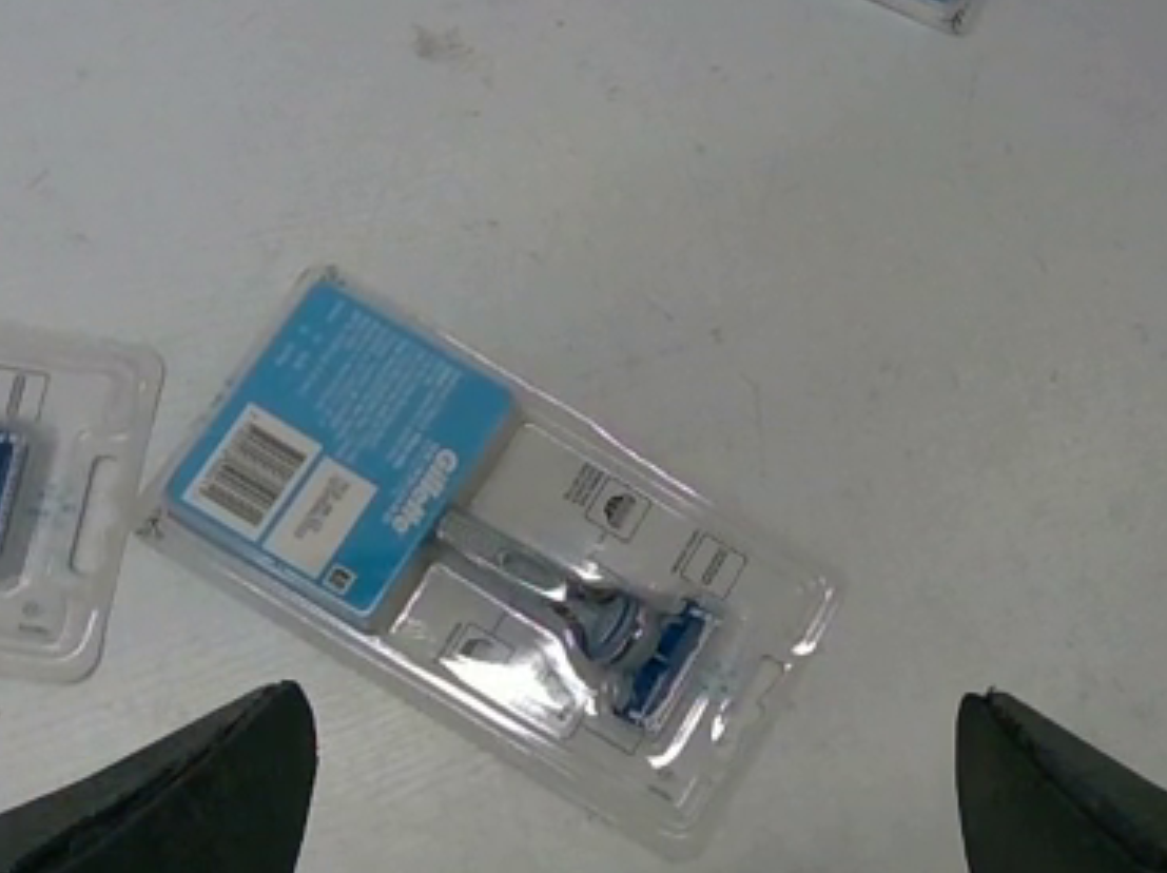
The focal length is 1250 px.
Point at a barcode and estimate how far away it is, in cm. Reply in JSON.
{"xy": [260, 460], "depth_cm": 35.5}
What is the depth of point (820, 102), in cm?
42.7
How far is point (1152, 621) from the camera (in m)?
0.407
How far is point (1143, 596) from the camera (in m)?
0.408
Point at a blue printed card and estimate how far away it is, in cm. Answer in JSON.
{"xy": [358, 425], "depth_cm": 36.0}
